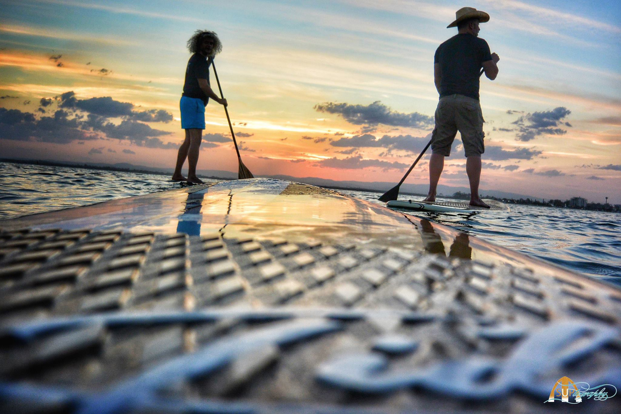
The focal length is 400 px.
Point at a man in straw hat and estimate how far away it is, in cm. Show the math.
Location: (460, 99)
Edges: (467, 7), (471, 205)
Size in pixels = sqrt((471 - 467)^2 + (205 - 7)^2) = 198 px
Physical size: about 163.6 cm
Distance = focal length * physical size / size in pixels = 400 * 163.6 / 198 = 330.5 cm
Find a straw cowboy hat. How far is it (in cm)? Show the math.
Location: (469, 15)
Edges: (446, 26), (488, 14)
Size in pixels = sqrt((488 - 446)^2 + (26 - 14)^2) = 44 px
Physical size: about 35.6 cm
Distance = focal length * physical size / size in pixels = 400 * 35.6 / 44 = 323.6 cm
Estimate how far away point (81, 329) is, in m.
0.783
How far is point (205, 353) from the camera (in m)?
0.771
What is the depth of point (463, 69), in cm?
328.5
